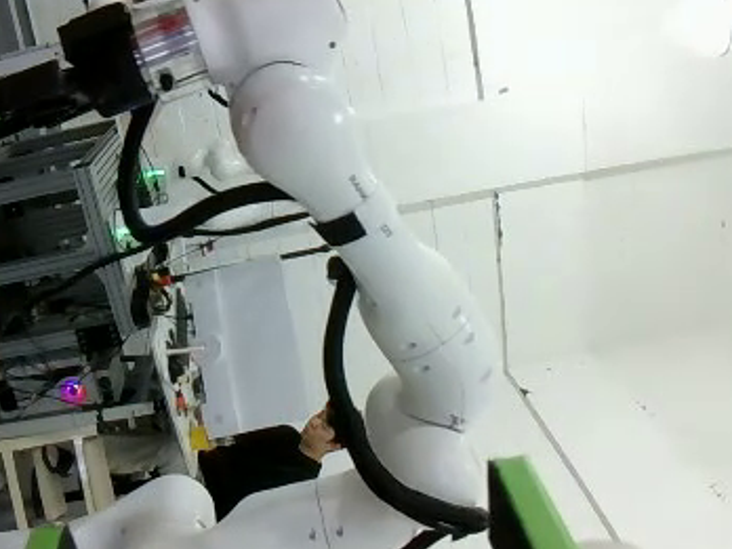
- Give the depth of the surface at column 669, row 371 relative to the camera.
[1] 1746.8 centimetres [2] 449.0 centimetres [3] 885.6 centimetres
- [2]
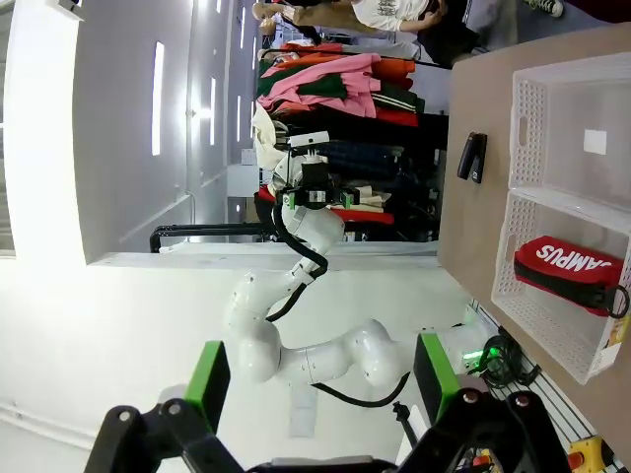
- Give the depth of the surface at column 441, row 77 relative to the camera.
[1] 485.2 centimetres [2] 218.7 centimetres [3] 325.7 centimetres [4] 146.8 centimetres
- [2]
